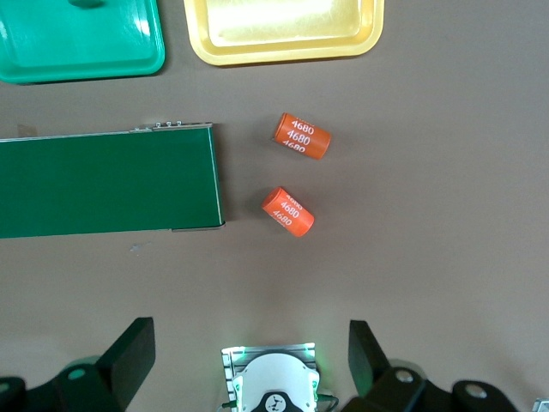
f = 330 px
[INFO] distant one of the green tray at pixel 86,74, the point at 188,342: point at 188,342
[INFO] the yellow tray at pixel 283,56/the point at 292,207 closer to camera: yellow tray at pixel 283,56
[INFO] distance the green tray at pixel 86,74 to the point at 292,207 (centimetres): 35.9
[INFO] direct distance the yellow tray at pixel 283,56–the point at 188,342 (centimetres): 58.1
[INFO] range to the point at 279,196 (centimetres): 53.2
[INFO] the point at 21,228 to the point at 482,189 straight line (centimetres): 75.4
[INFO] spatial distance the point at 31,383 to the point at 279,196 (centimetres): 71.3
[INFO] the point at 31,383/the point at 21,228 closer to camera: point at 21,228
